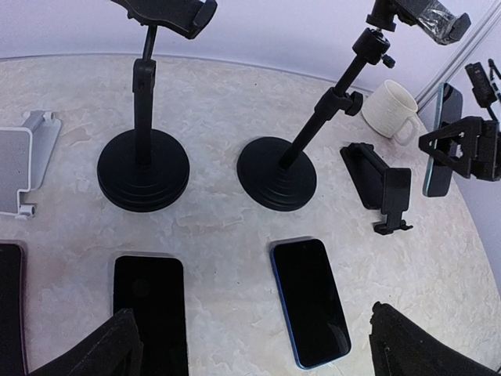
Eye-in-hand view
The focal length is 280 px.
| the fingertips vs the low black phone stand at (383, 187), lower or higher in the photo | lower |
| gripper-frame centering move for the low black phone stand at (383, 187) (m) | right 0.190; down 0.072 |
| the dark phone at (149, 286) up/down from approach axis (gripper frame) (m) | down 0.104 |
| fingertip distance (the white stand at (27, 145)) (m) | 0.284 |
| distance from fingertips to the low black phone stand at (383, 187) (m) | 0.334 |
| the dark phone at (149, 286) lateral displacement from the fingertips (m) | left 0.099 |
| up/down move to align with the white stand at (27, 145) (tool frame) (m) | up 0.031 |
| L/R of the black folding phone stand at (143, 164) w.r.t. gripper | left |
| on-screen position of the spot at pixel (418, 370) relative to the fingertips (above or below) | below |
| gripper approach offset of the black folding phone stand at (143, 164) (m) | 0.216 |
